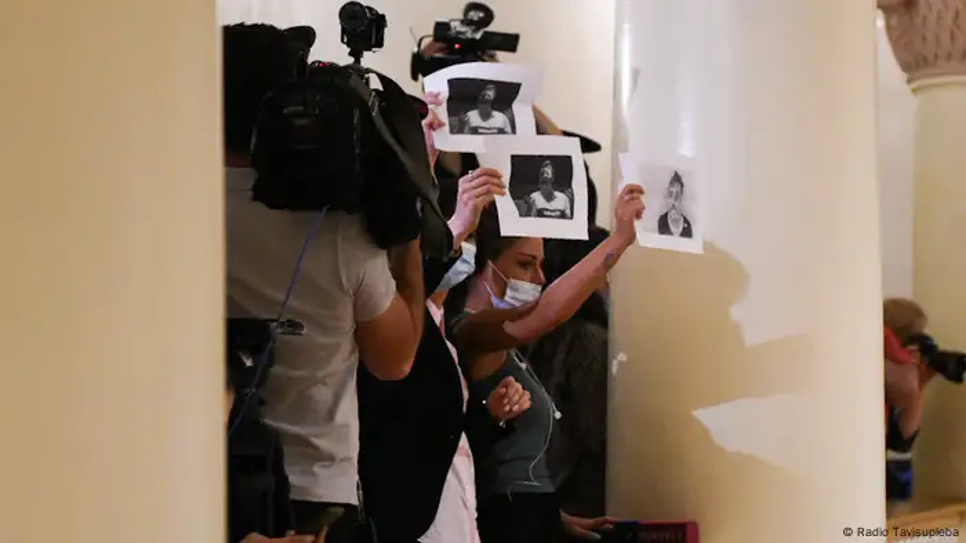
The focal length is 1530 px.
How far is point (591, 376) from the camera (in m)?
4.121
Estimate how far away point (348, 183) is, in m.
2.905
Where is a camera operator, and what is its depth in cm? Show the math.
Position in the image: (315, 294)
Opposite edges: (253, 25), (356, 517)
Apparent size = sqrt((356 - 253)^2 + (517 - 25)^2) = 503 px
True size ≈ 99.5 cm
Depth = focal length * true size / apparent size = 1530 * 99.5 / 503 = 302.7 cm
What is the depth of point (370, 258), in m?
3.028
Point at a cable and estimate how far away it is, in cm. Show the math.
Position in the image: (278, 320)
Opposite edges: (231, 436), (324, 207)
Apparent size = sqrt((324 - 231)^2 + (436 - 207)^2) = 247 px
True size ≈ 46.6 cm
Depth = focal length * true size / apparent size = 1530 * 46.6 / 247 = 288.7 cm
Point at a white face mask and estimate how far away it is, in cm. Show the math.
Position in the image: (515, 292)
Opposite edges: (486, 288), (540, 292)
Apparent size = sqrt((540 - 486)^2 + (292 - 288)^2) = 54 px
True size ≈ 13.2 cm
Depth = focal length * true size / apparent size = 1530 * 13.2 / 54 = 374.0 cm
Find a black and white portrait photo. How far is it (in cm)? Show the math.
Position in the image: (483, 104)
Opposite edges: (438, 115), (540, 87)
Apparent size = sqrt((540 - 438)^2 + (115 - 87)^2) = 106 px
True size ≈ 24.3 cm
Depth = focal length * true size / apparent size = 1530 * 24.3 / 106 = 350.7 cm
